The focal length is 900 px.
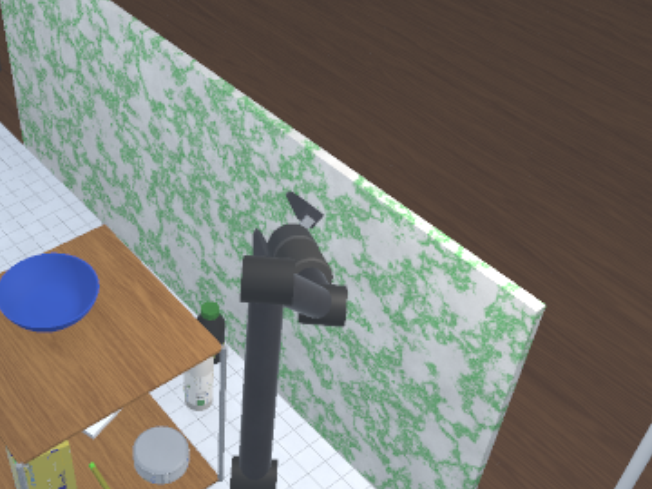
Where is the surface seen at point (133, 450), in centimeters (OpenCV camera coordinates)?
(-29.2, 31.3, 134.9)

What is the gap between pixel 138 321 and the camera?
1175 millimetres

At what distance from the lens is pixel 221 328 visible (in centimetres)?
148.2

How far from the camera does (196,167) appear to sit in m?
1.863

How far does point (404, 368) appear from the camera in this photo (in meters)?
1.624

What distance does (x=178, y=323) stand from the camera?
118.0cm

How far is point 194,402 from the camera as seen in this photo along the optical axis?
1443 mm

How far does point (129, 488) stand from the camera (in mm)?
1337

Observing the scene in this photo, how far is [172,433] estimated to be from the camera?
1.374 m

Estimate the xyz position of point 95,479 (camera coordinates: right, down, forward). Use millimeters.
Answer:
(-349, 357, 1340)
